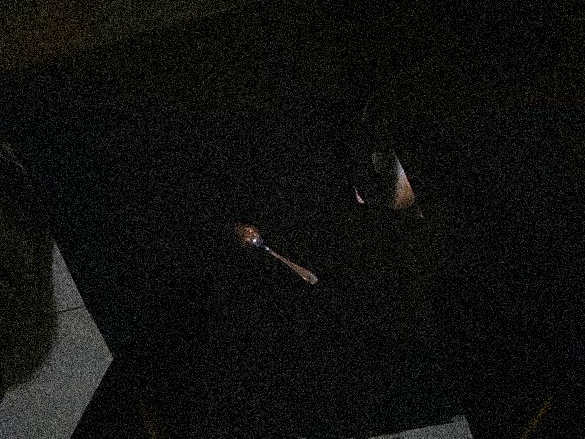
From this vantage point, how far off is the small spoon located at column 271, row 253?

49.1 centimeters.

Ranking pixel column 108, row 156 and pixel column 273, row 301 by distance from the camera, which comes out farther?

Pixel column 273, row 301.

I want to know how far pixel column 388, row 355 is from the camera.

55.9 centimeters.

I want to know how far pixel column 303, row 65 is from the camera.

42.7 centimeters.

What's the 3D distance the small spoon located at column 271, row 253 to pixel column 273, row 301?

7.1 centimeters.

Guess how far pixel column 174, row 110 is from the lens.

43.0 centimeters.

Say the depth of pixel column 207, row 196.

46.3 centimeters.

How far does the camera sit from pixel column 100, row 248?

47.6 centimeters.

